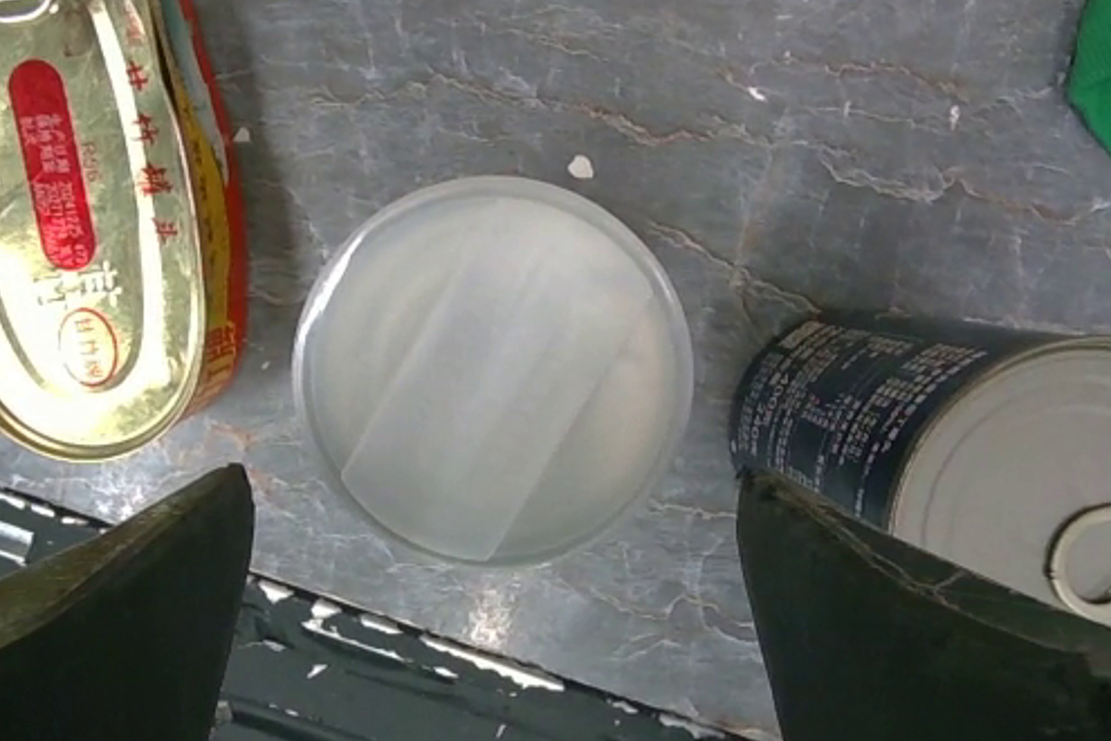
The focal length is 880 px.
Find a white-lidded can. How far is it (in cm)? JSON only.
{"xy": [497, 367], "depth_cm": 14.1}
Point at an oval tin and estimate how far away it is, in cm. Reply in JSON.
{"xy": [39, 153], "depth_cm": 21.2}
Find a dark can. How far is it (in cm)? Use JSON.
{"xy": [997, 468], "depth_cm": 16.6}
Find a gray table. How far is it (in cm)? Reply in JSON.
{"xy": [795, 16], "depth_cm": 25.1}
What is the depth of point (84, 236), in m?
0.215
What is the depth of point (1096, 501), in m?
0.168
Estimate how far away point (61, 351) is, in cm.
22.0
